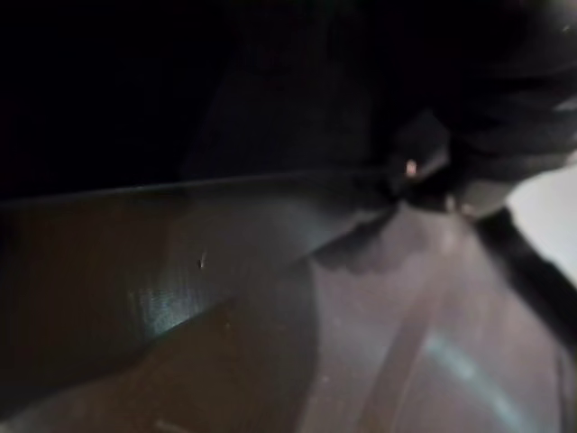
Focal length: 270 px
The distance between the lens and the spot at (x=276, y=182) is 7.1 cm.
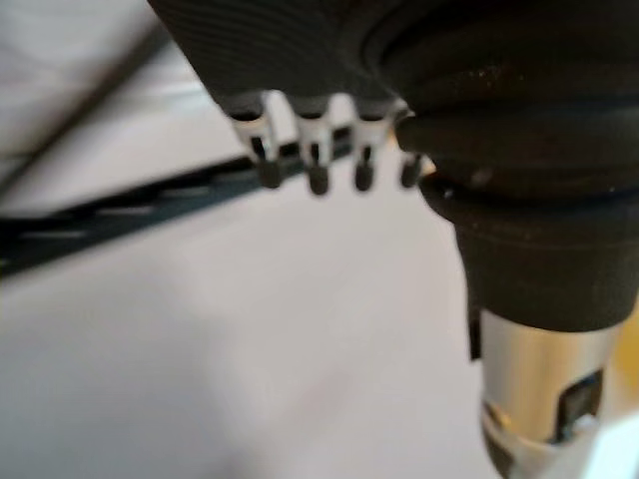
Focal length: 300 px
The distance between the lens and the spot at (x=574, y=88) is 8.0 cm.
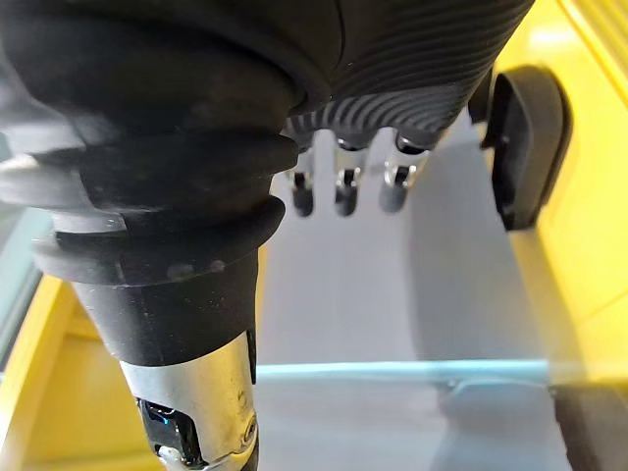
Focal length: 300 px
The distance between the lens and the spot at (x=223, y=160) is 5.2 cm.
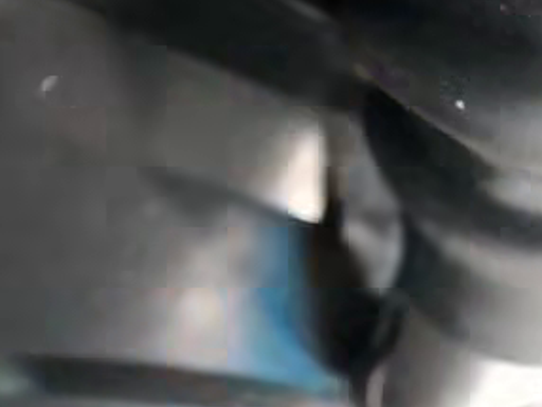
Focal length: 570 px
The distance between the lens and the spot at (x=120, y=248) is 11.4 cm.
